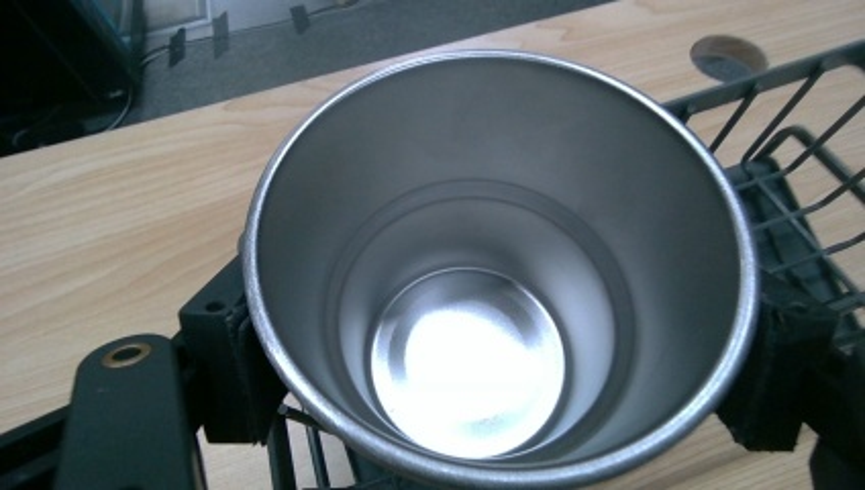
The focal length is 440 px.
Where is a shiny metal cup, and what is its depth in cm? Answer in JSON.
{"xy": [500, 268], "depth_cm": 13.2}
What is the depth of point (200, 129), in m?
0.30
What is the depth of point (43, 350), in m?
0.23
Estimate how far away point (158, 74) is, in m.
1.27
